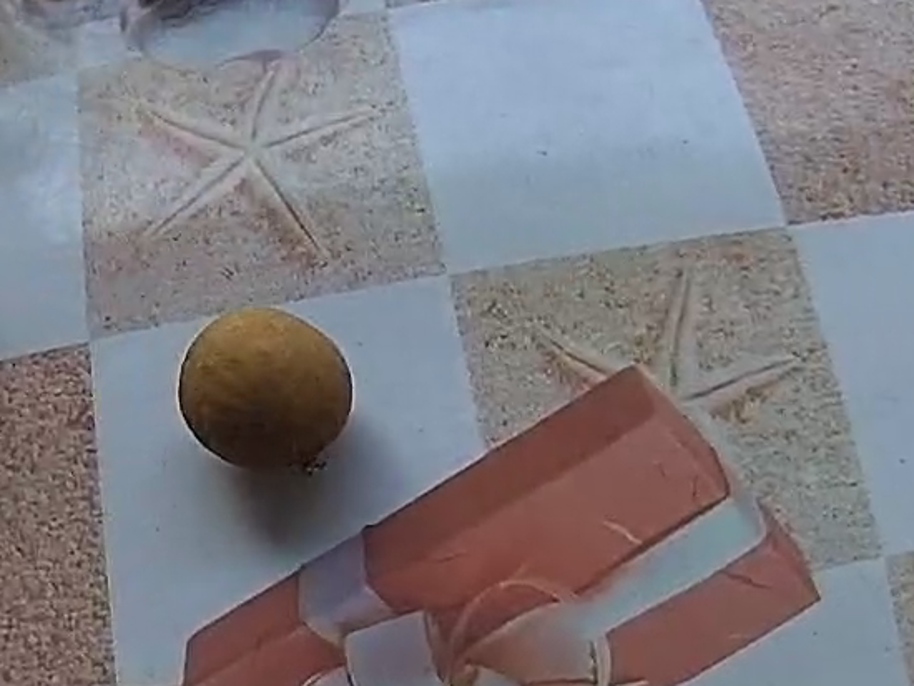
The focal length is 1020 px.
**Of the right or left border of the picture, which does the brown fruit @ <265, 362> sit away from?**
right

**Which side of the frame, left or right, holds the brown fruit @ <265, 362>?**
left

